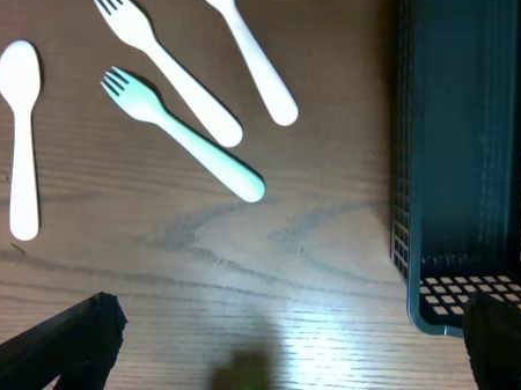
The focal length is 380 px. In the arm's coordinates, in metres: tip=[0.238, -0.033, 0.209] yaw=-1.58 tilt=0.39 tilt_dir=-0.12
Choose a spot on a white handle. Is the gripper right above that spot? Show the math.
White handle: pixel (24, 204)
Spot straight below the gripper: (275, 204)
Error right in the image ≈ -0.207 m
Error up in the image ≈ -0.001 m
Image right, in the arm's axes = (cos(yaw), sin(yaw)) = (cos(-1.58), sin(-1.58)) = (-0.009, -1.000)
Image up, in the arm's axes = (-sin(yaw), cos(yaw)) = (1.000, -0.009)
Move = error right · image right + error up · image up = -0.207 · (-0.009, -1.000) + (-0.001) · (1.000, -0.009) = (0.001, 0.207) m
Goal = tip + move = (0.238, -0.033) + (0.001, 0.207) = (0.239, 0.174) m
Distance to move = √(0.001² + 0.207²) = 0.207 m
Lined up (within 0.02 m)? 0.207 ≥ 0.02, so no
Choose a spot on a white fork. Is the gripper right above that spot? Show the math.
White fork: pixel (125, 17)
Spot straight below the gripper: (275, 204)
Error right in the image ≈ -0.118 m
Error up in the image ≈ 0.148 m
Image right, in the arm's axes = (cos(yaw), sin(yaw)) = (cos(-1.58), sin(-1.58)) = (-0.009, -1.000)
Image up, in the arm's axes = (-sin(yaw), cos(yaw)) = (1.000, -0.009)
Move = error right · image right + error up · image up = -0.118 · (-0.009, -1.000) + 0.148 · (1.000, -0.009) = (0.149, 0.117) m
Goal = tip + move = (0.238, -0.033) + (0.149, 0.117) = (0.387, 0.084) m
Distance to move = √(0.149² + 0.117²) = 0.189 m
Lined up (within 0.02 m)? 0.189 ≥ 0.02, so no
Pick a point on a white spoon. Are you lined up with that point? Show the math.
White spoon: pixel (16, 72)
Spot straight below the gripper: (275, 204)
Error right in the image ≈ -0.206 m
Error up in the image ≈ 0.105 m
Image right, in the arm's axes = (cos(yaw), sin(yaw)) = (cos(-1.58), sin(-1.58)) = (-0.009, -1.000)
Image up, in the arm's axes = (-sin(yaw), cos(yaw)) = (1.000, -0.009)
Move = error right · image right + error up · image up = -0.206 · (-0.009, -1.000) + 0.105 · (1.000, -0.009) = (0.107, 0.205) m
Goal = tip + move = (0.238, -0.033) + (0.107, 0.205) = (0.345, 0.172) m
Distance to move = √(0.107² + 0.205²) = 0.231 m
Lined up (within 0.02 m)? 0.231 ≥ 0.02, so no
